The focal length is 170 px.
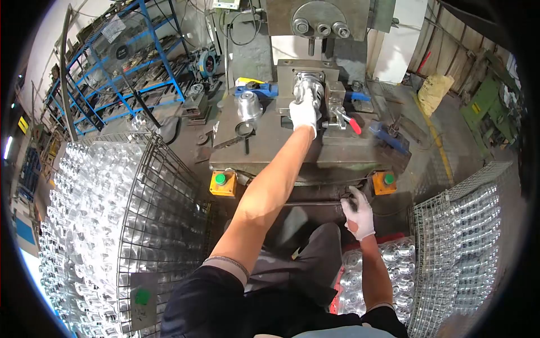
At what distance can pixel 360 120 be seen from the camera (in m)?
0.505

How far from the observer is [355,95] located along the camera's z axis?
22.02 inches

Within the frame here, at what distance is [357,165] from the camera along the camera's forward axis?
50.4cm

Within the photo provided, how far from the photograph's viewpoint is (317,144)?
52.1cm

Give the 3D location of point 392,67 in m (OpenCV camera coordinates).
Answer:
(1.540, -1.133, 1.521)

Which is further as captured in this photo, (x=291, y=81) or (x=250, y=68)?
(x=250, y=68)

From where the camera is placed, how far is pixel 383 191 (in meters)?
0.474

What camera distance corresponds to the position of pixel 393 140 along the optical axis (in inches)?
16.98

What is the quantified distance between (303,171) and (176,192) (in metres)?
0.560

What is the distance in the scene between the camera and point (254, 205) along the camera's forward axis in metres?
0.320

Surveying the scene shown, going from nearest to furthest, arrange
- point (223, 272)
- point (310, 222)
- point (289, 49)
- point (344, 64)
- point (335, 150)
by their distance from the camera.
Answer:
point (223, 272)
point (335, 150)
point (344, 64)
point (310, 222)
point (289, 49)

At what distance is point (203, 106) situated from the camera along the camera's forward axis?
5.019 ft

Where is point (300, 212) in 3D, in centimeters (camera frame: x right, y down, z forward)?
(22.3, 37.9, 115.8)

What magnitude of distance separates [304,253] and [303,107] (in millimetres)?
519

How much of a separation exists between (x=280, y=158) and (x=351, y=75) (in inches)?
21.94

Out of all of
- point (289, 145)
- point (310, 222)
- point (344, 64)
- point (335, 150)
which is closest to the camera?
point (289, 145)

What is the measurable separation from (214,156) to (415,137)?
5.588ft

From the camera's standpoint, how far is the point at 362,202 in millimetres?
377

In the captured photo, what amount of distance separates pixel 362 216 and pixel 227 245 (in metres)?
0.314

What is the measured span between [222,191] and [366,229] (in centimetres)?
42.6

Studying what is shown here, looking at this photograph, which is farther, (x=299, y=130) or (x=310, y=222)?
(x=310, y=222)

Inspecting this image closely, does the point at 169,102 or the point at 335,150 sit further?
the point at 169,102

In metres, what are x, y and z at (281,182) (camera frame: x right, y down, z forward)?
(0.026, 0.047, 0.347)
